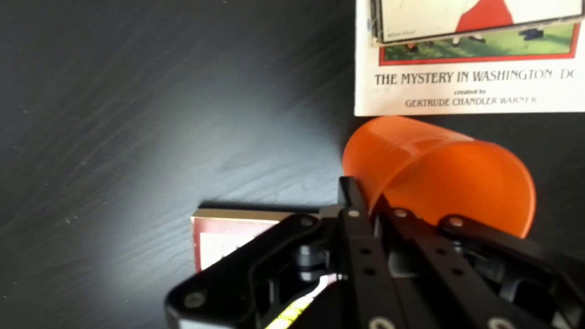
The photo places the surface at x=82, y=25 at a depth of 21.0 cm.
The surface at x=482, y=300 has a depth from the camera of 7.6 cm.
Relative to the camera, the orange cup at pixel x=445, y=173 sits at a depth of 21.1 cm.
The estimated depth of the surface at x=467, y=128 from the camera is 22.0 cm.
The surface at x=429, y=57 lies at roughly 20.5 cm from the camera.
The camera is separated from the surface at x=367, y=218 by 12.4 cm.
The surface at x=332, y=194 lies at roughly 24.0 cm from the camera.
